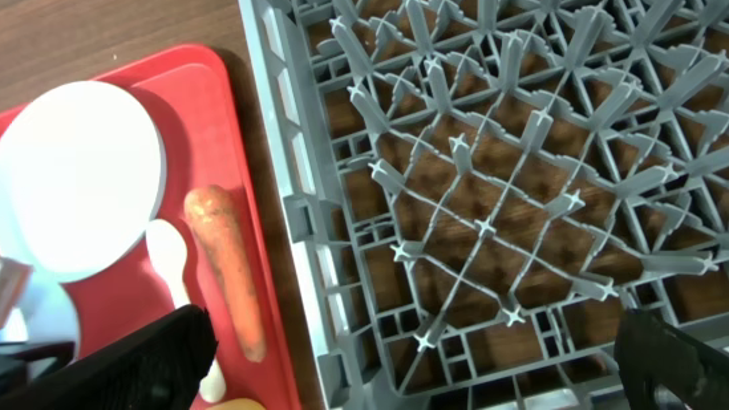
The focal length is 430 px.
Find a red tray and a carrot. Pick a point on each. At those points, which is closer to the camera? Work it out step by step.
Red tray: pixel (178, 80), depth ≈ 40.6 cm
Carrot: pixel (210, 208), depth ≈ 34.1 cm
Comparison: 34.1 < 40.6
Answer: carrot
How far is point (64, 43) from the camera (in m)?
0.443
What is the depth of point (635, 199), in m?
0.309
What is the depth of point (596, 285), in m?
0.241
